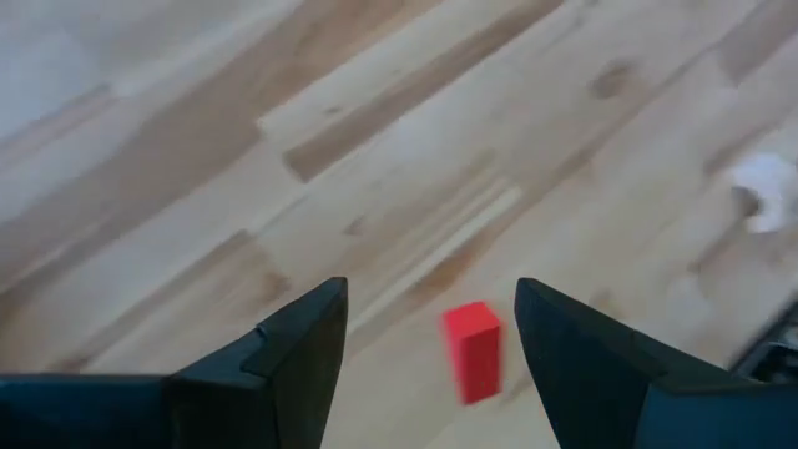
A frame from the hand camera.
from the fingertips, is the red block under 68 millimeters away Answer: No.
